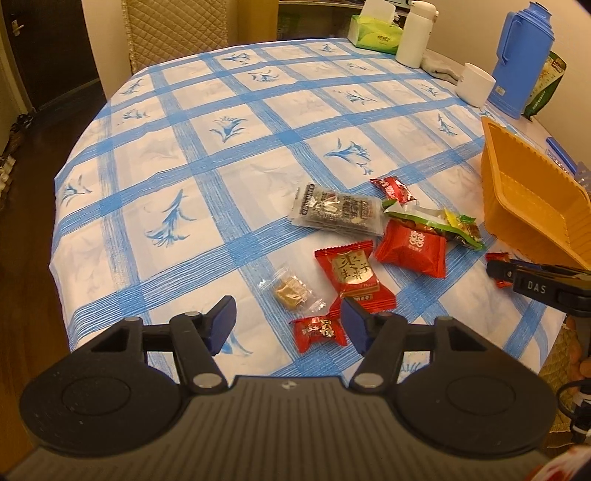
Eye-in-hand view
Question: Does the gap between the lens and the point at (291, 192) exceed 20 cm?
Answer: Yes.

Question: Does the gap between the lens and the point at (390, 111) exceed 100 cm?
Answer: No.

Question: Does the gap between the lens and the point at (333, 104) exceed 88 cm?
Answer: No.

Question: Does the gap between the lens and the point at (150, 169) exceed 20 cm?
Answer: Yes.

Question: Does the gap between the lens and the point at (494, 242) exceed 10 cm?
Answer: Yes.

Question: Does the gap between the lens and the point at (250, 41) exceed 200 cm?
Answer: No.

